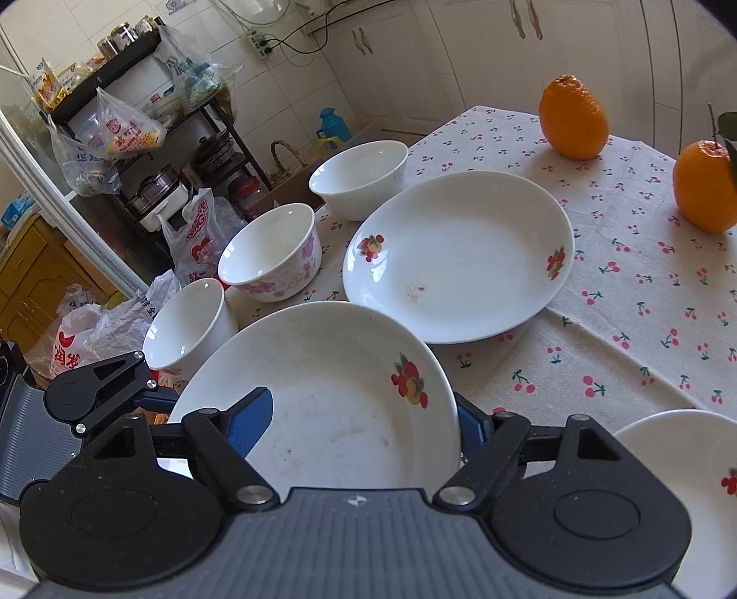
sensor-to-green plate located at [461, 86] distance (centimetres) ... No green plate in view.
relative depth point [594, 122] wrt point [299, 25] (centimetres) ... -105.7
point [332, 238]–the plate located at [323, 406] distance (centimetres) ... 23.9
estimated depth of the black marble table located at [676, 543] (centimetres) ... Black marble table not found.
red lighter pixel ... Red lighter not visible.
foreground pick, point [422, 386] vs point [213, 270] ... point [422, 386]
